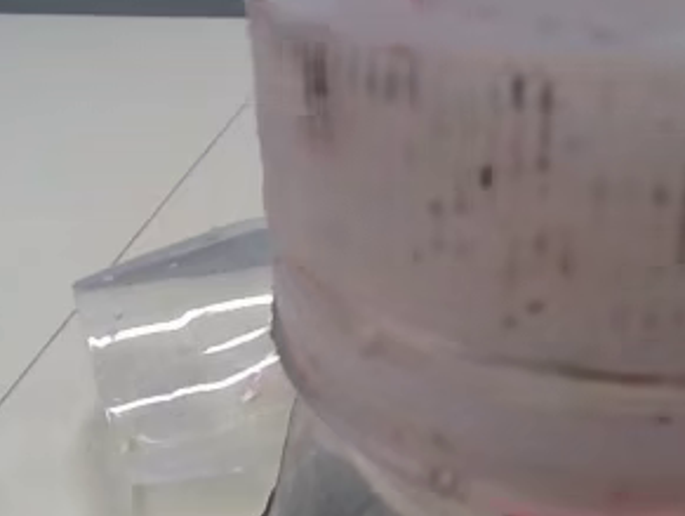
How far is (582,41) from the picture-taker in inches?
2.41

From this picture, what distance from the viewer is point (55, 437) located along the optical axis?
11.41 inches

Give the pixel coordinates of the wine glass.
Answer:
[182, 364]

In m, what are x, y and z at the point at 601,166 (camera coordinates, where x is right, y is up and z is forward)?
(0.017, 0.006, 0.061)

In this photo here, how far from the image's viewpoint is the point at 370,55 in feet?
0.223

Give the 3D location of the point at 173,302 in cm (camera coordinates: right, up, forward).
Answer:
(-4.5, -1.3, 25.6)

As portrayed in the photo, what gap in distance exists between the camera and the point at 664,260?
6.2 centimetres

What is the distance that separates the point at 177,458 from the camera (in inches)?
10.03

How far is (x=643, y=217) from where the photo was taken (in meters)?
0.062

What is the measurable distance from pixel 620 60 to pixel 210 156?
392 mm

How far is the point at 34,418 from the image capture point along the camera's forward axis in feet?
0.980

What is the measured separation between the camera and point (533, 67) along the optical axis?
0.201 feet
